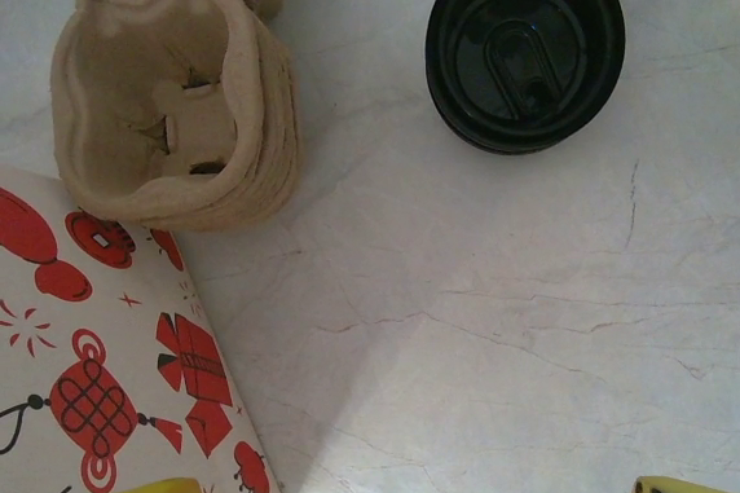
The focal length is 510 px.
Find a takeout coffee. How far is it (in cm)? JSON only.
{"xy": [524, 71], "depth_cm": 24.7}
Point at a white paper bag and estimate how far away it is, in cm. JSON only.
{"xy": [104, 388], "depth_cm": 20.1}
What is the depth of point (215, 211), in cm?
23.3
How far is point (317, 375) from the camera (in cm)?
30.2
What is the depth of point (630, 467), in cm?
26.4
